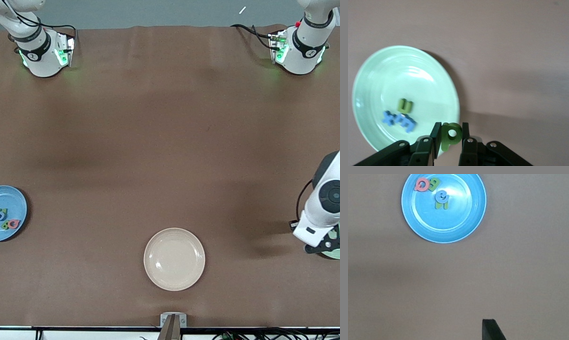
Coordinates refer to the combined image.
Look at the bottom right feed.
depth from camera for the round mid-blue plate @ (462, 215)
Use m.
about 0.600 m

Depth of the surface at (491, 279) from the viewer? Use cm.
about 64.7 cm

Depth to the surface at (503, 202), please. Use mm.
about 614 mm

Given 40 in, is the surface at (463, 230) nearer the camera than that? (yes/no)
yes

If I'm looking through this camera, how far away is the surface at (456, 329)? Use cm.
about 66.2 cm

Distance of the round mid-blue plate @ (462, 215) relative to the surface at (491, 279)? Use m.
about 0.176 m

